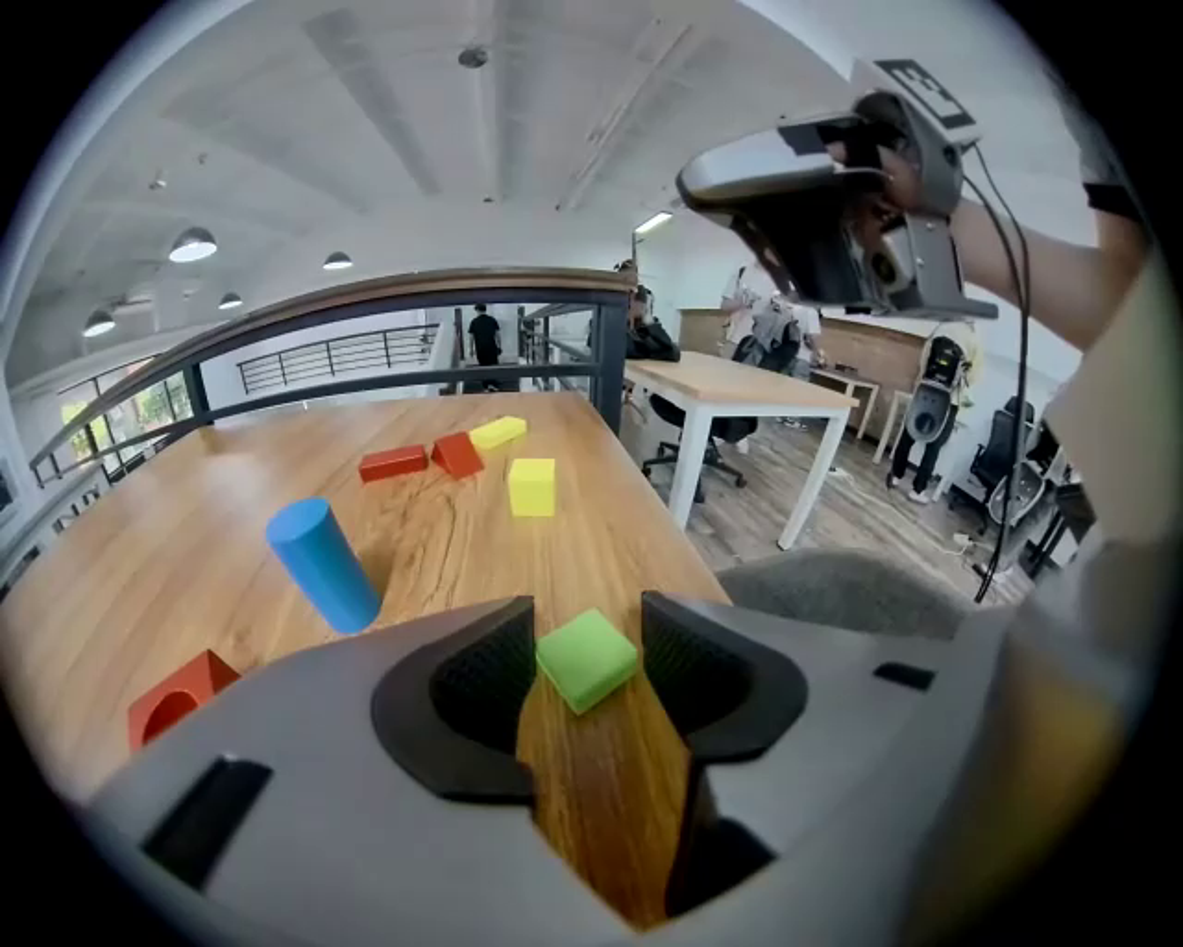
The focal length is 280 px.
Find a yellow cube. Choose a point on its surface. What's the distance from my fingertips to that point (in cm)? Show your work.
Where the fingertips would meet: pixel (606, 590), depth ≈ 11.0 cm
Yellow cube: pixel (529, 487), depth ≈ 17.9 cm
Ahead = object depth - fingertip depth = 17.9 - 11.0 = 6.9 cm
Right of the fingertips ≈ -4.6 cm
Down from the fingertips ≈ -3.7 cm
Straight-line distance = √(ahead² + right² + down²) = √(6.9² + (-4.6)² + (-3.7)²) = 9.1 cm
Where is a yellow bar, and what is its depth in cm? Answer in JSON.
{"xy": [494, 431], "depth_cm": 29.0}
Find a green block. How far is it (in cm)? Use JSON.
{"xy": [585, 657], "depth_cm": 9.2}
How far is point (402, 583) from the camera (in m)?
0.130
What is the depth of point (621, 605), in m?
0.131
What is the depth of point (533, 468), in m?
0.186
